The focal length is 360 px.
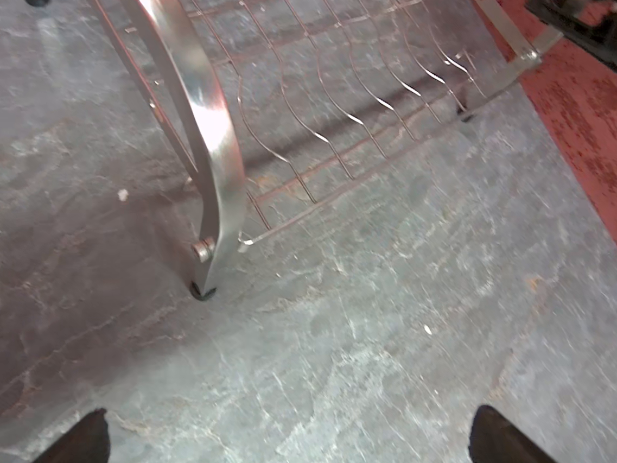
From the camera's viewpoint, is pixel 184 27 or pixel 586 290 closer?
pixel 184 27

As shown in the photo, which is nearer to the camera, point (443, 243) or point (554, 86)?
point (443, 243)

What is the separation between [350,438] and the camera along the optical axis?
235mm

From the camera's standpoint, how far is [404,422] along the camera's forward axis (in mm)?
252

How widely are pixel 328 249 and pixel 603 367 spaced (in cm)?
27.3

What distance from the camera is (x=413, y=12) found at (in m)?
0.408

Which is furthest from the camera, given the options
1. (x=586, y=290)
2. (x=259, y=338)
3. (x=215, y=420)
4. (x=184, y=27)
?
(x=586, y=290)

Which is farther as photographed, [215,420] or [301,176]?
[301,176]

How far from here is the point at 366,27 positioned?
0.370m

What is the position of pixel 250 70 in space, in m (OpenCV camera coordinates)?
(-0.048, -0.124, 0.298)

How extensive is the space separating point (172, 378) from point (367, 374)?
126 millimetres

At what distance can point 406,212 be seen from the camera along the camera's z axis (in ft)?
1.023

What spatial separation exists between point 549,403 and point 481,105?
0.264 metres

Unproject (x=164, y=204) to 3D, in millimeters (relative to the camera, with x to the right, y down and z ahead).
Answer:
(-95, -17, 236)

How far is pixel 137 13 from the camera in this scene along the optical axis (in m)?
0.105

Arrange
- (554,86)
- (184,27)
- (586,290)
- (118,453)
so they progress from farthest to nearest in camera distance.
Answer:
(554,86), (586,290), (118,453), (184,27)

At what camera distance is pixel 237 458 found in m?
0.207

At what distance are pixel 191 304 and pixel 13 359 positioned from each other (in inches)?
3.60

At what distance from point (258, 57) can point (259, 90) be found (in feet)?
0.108

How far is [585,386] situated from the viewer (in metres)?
0.324

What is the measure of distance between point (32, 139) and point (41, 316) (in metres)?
0.103

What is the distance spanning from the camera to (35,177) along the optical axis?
21.1 centimetres

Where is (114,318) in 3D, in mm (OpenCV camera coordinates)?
(-111, 46, 205)
